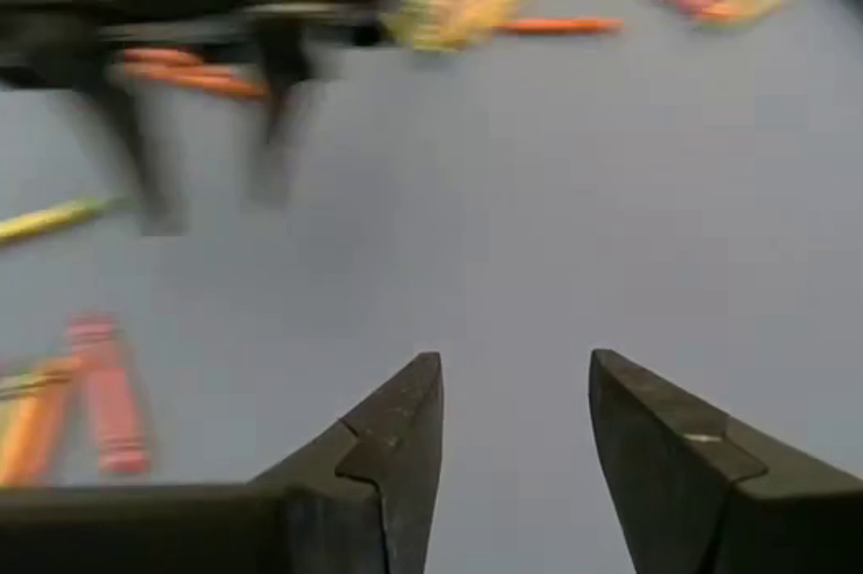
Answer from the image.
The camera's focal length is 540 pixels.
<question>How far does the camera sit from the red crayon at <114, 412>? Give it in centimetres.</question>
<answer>That's 24.3 centimetres.</answer>
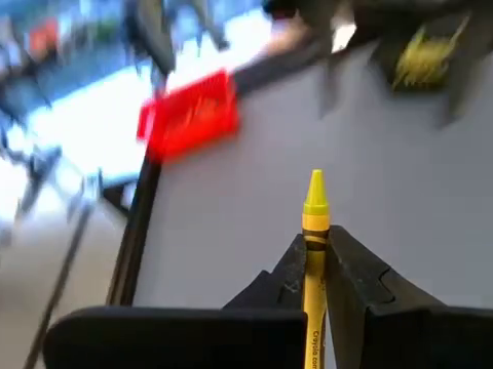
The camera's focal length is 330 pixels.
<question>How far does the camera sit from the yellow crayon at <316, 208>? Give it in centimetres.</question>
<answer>That's 9.8 centimetres.</answer>
